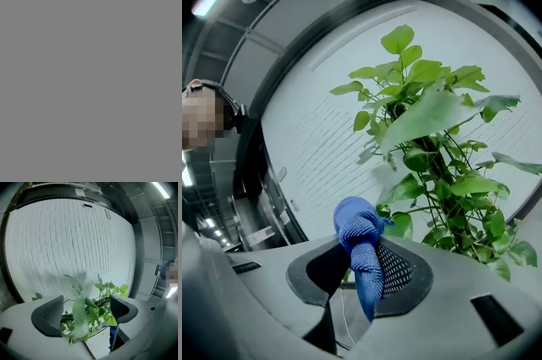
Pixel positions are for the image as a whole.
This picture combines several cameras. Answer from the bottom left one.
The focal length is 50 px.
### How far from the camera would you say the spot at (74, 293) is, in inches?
Its depth is about 31.8in.

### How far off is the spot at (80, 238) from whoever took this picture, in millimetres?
Around 653mm.

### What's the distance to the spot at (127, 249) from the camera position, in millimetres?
Close to 1231mm.

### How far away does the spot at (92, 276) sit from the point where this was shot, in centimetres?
About 88.1cm from the camera.

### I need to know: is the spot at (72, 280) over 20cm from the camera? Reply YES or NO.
YES

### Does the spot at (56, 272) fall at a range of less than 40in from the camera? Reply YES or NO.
YES

